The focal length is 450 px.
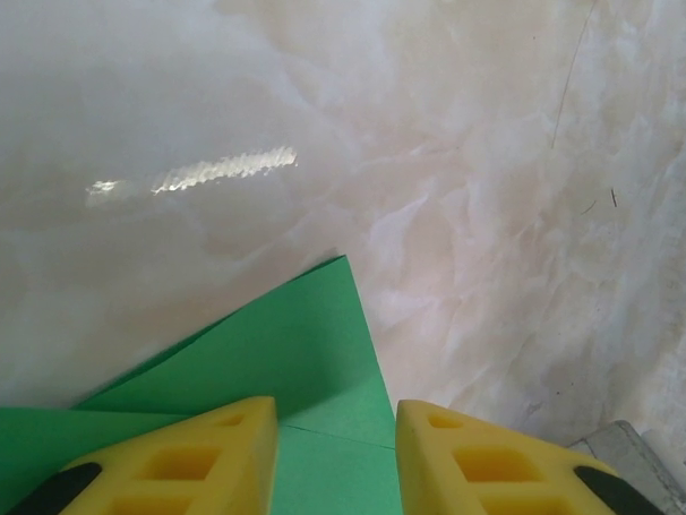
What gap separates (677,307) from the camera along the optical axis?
0.880 ft

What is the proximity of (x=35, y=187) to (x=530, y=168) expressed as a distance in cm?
13.4

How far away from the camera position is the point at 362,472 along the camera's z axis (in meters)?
0.113

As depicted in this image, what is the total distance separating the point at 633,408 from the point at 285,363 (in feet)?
0.773

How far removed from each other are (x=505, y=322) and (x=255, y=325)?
0.307 ft

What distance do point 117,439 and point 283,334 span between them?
0.115 ft

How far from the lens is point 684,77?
0.219 metres

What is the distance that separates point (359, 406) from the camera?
0.358 feet

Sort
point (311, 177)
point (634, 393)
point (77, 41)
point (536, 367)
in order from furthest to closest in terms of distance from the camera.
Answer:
point (634, 393)
point (536, 367)
point (311, 177)
point (77, 41)

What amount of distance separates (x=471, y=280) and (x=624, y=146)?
11.0cm

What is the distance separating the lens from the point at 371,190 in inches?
4.08

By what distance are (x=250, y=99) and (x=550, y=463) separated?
0.255 ft

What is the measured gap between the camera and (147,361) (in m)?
0.077

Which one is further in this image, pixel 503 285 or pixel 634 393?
pixel 634 393

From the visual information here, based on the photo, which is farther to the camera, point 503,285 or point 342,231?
point 503,285

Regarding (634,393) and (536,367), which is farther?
(634,393)

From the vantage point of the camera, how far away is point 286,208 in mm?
90

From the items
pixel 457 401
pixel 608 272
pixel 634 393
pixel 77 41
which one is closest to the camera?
pixel 77 41

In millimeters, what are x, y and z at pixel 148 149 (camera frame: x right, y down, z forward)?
(-32, -18, 72)

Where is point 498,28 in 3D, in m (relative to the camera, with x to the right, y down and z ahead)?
(0.043, -0.064, 0.124)

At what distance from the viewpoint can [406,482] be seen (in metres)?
0.084

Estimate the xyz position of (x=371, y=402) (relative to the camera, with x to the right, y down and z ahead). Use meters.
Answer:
(0.007, 0.036, 0.112)

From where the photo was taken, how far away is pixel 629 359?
22.9 cm
